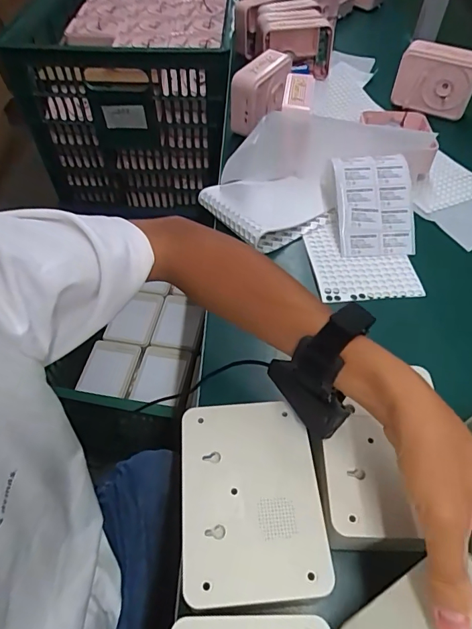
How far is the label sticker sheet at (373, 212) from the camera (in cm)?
55.1
